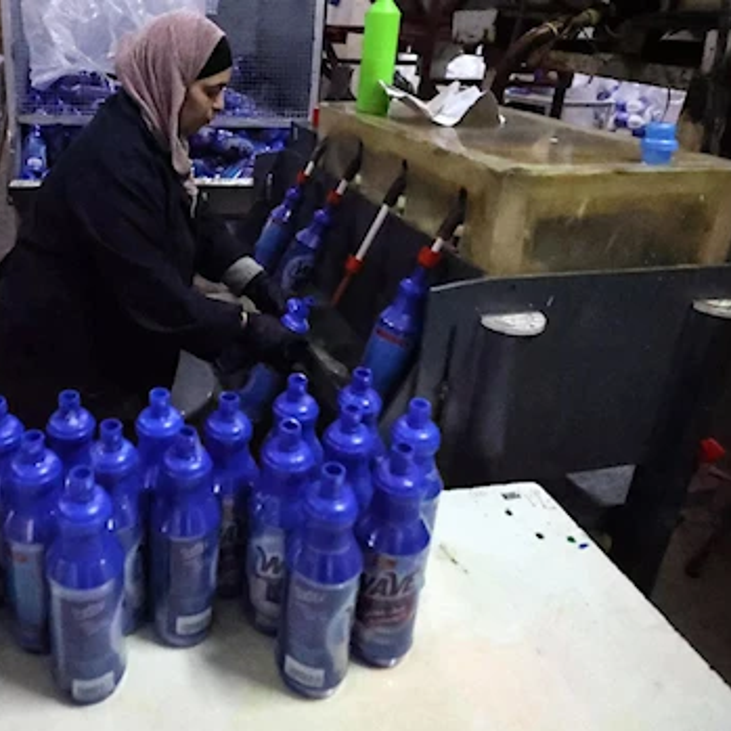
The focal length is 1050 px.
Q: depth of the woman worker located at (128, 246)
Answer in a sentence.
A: The camera sees the woman worker located at (128, 246) at a depth of 6.7 ft.
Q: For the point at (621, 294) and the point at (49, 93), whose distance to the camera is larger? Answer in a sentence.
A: Looking at the point at (621, 294) and the point at (49, 93), the one further back is the point at (49, 93).
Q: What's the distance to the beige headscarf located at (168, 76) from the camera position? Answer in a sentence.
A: The picture puts the beige headscarf located at (168, 76) at a depth of 6.9 ft.
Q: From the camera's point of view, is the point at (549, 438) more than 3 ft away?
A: yes
